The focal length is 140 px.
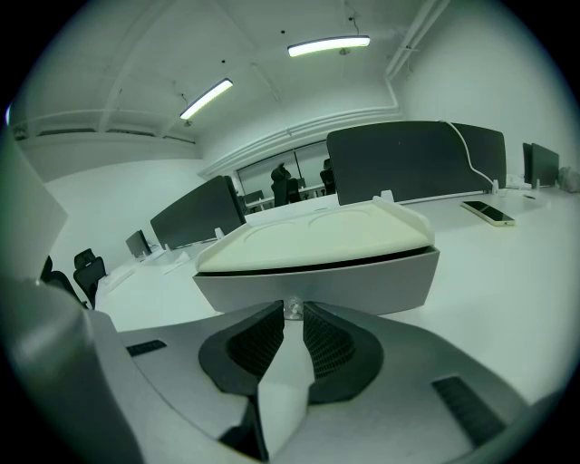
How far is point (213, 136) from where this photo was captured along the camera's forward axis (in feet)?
9.825

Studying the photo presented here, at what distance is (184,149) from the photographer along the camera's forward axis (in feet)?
8.955

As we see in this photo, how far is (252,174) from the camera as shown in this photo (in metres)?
3.586

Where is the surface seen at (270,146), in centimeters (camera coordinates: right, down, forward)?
(-53.5, -207.7, 289.0)

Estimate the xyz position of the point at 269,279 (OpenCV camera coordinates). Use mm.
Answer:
(-20, 38, 111)

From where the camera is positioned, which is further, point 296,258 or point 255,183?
point 255,183

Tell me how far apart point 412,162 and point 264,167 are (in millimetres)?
3713

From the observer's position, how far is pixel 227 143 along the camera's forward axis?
3049 millimetres

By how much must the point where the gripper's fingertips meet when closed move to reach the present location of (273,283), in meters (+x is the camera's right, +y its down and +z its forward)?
(-0.010, -0.012, 0.004)

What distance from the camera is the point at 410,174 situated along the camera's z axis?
1.010 ft

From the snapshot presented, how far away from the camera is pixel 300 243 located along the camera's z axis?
12.8 cm

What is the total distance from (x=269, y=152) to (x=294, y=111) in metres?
1.140

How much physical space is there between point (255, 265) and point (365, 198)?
385 millimetres

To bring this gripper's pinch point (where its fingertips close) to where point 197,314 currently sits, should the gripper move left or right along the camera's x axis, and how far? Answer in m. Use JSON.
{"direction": "left", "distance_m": 0.142}

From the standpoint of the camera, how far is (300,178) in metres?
3.046

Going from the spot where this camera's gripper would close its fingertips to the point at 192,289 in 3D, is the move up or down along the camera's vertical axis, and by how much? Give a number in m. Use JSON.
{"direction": "down", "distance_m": 0.064}

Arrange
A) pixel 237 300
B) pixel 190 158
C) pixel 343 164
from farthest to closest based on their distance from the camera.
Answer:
pixel 190 158 > pixel 343 164 > pixel 237 300

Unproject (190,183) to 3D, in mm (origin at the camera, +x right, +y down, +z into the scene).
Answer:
(-2609, -1293, 2899)

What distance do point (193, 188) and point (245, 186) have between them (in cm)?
142.2

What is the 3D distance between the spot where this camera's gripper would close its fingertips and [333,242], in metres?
0.062

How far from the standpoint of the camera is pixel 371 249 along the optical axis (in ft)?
0.294

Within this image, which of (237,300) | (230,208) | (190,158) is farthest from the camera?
(190,158)

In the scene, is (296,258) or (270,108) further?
(270,108)

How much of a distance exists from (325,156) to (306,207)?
2.937m

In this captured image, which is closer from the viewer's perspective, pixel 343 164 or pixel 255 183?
pixel 343 164

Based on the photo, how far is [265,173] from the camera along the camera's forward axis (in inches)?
138.28

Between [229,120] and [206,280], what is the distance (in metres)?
4.284
